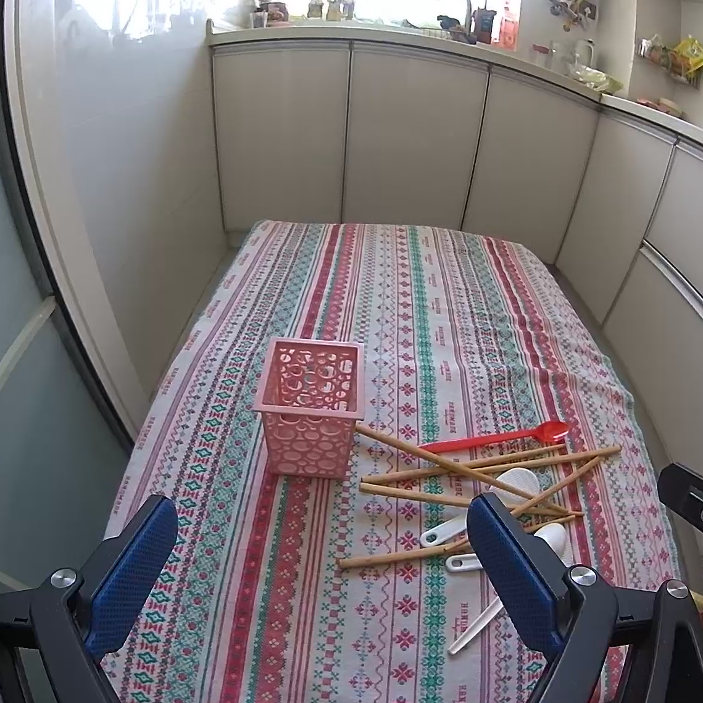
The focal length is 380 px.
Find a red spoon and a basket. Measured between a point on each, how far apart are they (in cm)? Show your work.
Red spoon: pixel (549, 432), depth ≈ 36.9 cm
Basket: pixel (309, 391), depth ≈ 34.8 cm
Gap in the image plane ≈ 26.8 cm
Depth gap = 36.9 - 34.8 = 2.1 cm
Distance = sqrt(gap in the image plane^2 + depth gap^2) = sqrt(26.8^2 + 2.1^2) = 26.9 cm
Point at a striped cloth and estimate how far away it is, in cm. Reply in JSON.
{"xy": [254, 642], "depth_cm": 23.8}
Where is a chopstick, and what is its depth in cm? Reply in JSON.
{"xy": [611, 449], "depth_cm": 35.6}
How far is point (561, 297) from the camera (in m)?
0.58
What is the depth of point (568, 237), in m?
1.06
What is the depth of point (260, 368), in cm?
42.3
